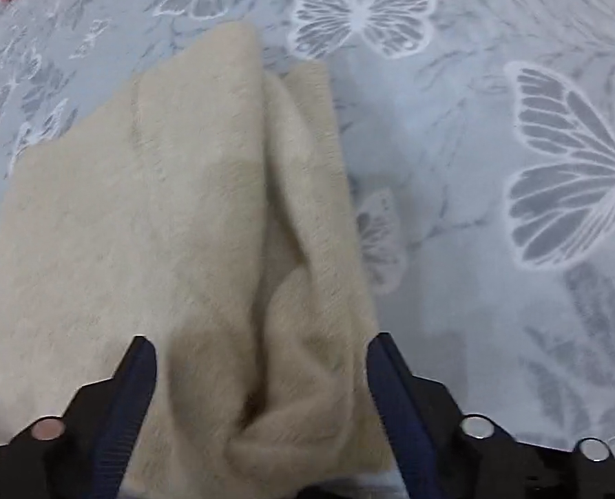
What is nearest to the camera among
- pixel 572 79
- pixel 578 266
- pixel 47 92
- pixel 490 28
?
pixel 578 266

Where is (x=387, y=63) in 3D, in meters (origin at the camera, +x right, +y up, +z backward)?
(0.049, 0.109, -0.233)

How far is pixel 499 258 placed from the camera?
17.9 cm

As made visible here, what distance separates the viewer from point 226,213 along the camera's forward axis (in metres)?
0.159

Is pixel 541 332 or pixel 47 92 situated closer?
pixel 541 332

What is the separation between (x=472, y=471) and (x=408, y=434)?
0.059ft

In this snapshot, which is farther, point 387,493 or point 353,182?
point 353,182

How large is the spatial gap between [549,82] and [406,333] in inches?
5.95

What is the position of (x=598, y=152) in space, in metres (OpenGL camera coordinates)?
(0.144, 0.045, -0.170)

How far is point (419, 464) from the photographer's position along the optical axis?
0.246ft

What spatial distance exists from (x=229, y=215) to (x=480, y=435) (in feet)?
0.386

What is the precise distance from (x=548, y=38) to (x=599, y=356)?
0.169 metres

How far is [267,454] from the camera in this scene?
0.438ft

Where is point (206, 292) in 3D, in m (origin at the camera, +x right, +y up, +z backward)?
(-0.036, -0.015, -0.150)

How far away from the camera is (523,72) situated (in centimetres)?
19.6

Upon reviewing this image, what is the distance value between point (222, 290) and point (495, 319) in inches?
4.58

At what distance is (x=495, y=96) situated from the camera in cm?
20.0

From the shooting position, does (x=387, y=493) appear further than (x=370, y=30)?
No

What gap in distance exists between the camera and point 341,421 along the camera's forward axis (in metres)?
0.136

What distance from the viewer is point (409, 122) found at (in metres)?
0.217

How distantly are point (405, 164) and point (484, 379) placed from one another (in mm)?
111

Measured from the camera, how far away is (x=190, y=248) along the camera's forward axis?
15.8cm

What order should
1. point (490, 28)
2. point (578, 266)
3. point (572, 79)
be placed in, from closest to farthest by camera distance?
point (578, 266)
point (572, 79)
point (490, 28)
